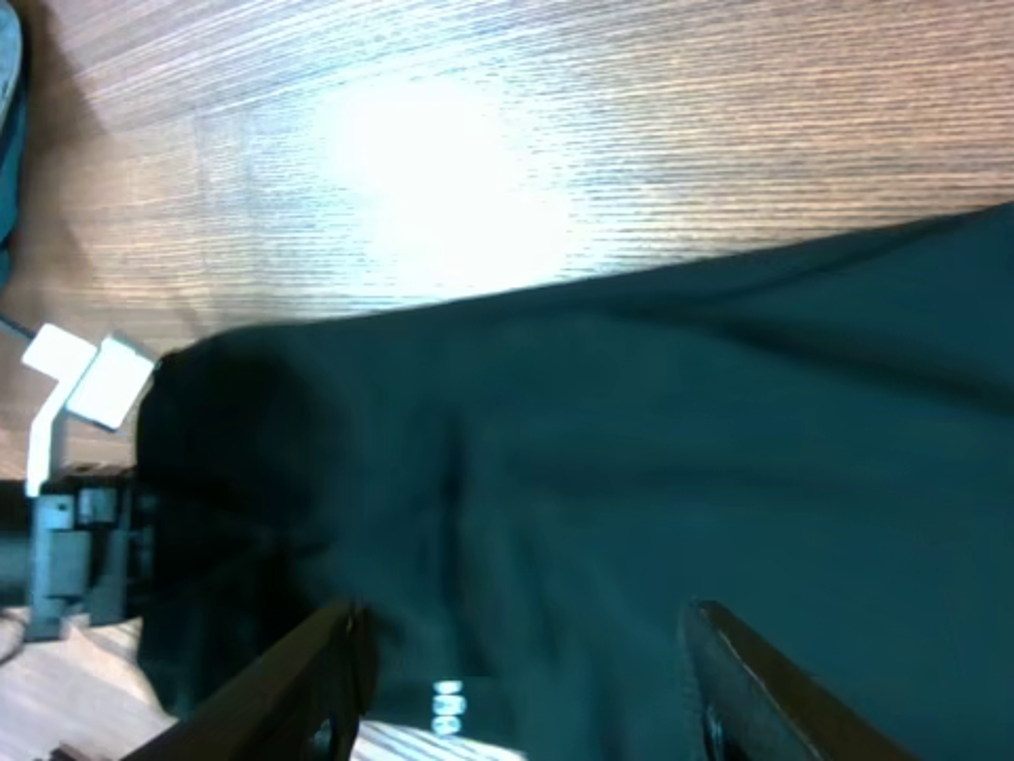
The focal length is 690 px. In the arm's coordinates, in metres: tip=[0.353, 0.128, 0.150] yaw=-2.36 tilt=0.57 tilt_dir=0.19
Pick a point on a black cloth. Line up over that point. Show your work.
Black cloth: pixel (750, 432)
Spot straight below the gripper: (745, 432)
Gap right in the picture ≈ 0.002 m
Gap up in the picture ≈ 0.001 m
Picture right, in the arm's axes = (cos(yaw), sin(yaw)) = (cos(-2.36), sin(-2.36)) = (-0.710, -0.704)
Picture up, in the arm's axes = (-sin(yaw), cos(yaw)) = (0.704, -0.710)
Move = gap right * picture right + gap up * picture up = 0.002 * (-0.710, -0.704) + 0.001 * (0.704, -0.710) = (-0.001, -0.002) m
Target = tip + move = (0.353, 0.128) + (-0.001, -0.002) = (0.352, 0.126) m
Distance to move = sqrt((-0.001)^2 + (-0.002)^2) = 0.002 m
Lined up before moving (within 0.02 m)? 0.002 < 0.02, so yes
